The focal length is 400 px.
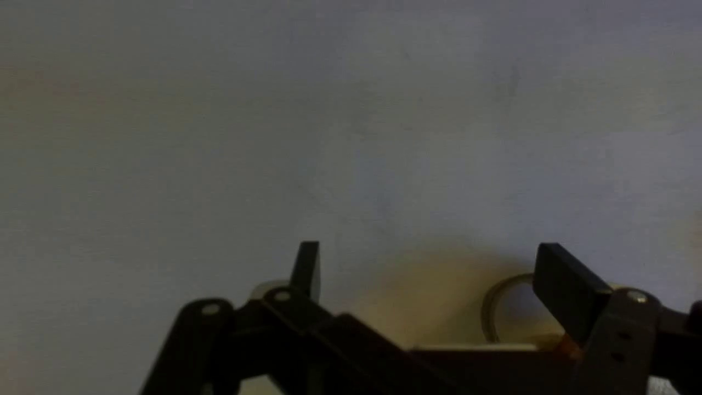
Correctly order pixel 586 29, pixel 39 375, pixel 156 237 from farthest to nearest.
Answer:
pixel 39 375
pixel 156 237
pixel 586 29

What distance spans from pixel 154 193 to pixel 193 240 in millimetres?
32

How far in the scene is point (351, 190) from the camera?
0.213m

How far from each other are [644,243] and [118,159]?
28.3 cm

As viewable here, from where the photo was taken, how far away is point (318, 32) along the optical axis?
0.640 feet

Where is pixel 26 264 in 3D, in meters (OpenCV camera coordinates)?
(-0.185, 0.036, 0.227)

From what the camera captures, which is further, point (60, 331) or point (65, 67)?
point (60, 331)

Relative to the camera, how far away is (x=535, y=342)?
231mm

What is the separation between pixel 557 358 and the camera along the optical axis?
9.4 cm

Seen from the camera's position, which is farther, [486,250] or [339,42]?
[486,250]

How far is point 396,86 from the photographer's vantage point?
7.87 inches

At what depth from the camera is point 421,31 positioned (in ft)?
0.636

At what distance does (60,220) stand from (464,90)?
0.742ft

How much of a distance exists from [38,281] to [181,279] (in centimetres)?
8.2

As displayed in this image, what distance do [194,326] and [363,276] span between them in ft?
0.435

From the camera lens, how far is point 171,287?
22.9cm

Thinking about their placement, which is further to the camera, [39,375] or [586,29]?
[39,375]

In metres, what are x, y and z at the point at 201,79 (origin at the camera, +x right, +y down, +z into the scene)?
(-0.076, -0.060, 0.202)

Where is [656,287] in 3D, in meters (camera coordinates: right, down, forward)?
(0.167, 0.048, 0.222)

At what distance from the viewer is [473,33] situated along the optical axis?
0.193 metres

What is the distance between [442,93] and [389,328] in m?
0.133

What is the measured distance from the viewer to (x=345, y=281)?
22.5 centimetres

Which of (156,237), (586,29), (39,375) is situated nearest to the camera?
(586,29)
